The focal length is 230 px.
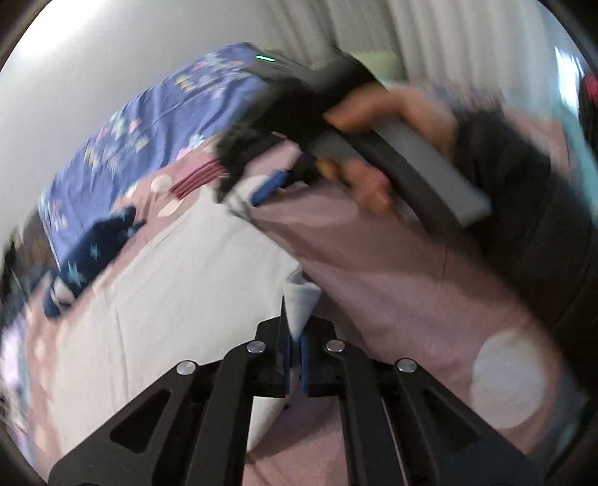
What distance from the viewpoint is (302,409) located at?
109mm

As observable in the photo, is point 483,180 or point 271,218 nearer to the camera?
point 483,180

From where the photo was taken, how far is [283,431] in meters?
0.102

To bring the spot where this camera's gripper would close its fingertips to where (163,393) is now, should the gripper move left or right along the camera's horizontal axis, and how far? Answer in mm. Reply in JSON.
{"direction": "left", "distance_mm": 44}

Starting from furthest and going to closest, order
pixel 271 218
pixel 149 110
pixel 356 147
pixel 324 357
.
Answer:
pixel 149 110
pixel 271 218
pixel 356 147
pixel 324 357

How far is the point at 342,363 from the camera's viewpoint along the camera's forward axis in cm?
7.2

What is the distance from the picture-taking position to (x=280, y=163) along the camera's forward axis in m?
0.289

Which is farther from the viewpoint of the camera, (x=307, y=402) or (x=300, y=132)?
(x=300, y=132)

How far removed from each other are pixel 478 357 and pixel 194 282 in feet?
0.751

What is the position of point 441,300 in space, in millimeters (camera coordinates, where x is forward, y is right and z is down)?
(123, 93, 37)

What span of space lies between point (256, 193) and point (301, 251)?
0.095 meters

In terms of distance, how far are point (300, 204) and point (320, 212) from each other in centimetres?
2.6

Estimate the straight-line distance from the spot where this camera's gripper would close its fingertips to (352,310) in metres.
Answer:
0.038

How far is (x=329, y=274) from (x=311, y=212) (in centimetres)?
6.8

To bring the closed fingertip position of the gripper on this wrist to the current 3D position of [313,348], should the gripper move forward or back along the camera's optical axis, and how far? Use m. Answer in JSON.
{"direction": "back", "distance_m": 0.046}

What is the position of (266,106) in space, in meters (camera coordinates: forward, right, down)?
(0.123, -0.019, -0.083)

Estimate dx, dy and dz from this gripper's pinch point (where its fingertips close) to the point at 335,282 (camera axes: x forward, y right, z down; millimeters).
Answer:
(26, 27, -7)

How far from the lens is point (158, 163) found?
2.779ft

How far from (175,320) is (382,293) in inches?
6.71

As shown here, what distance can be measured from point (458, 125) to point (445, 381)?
0.151 meters

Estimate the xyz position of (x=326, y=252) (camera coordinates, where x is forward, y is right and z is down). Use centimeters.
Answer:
(17.5, 2.3, 0.8)

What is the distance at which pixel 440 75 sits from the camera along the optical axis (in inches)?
25.47

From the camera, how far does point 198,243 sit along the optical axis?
0.740 feet

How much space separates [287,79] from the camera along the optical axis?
0.118 metres

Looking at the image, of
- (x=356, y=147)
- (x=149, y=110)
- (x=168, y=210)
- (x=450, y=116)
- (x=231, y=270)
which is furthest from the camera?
(x=149, y=110)

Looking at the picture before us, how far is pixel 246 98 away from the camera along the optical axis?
923 millimetres

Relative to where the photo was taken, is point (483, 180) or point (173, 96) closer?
point (483, 180)
